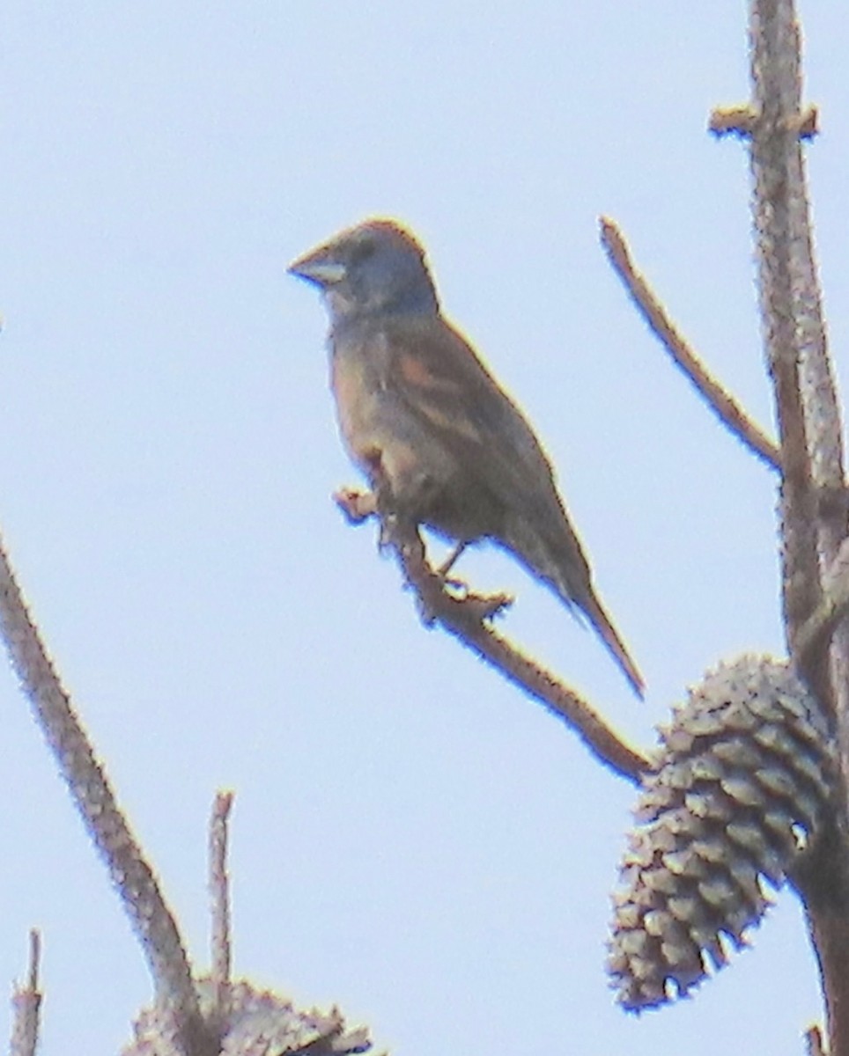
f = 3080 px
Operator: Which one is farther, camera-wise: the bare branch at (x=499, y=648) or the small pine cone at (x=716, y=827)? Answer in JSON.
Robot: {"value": "bare branch"}
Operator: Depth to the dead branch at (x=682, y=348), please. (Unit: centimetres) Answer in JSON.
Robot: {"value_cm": 87.3}
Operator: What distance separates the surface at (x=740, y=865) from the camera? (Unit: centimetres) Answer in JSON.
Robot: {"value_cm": 75.4}
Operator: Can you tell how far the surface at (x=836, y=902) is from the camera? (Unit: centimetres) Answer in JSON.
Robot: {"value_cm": 74.2}
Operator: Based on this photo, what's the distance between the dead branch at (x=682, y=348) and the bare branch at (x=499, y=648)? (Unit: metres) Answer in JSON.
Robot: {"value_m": 0.105}
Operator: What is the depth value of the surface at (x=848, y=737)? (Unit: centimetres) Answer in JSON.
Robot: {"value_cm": 76.6}
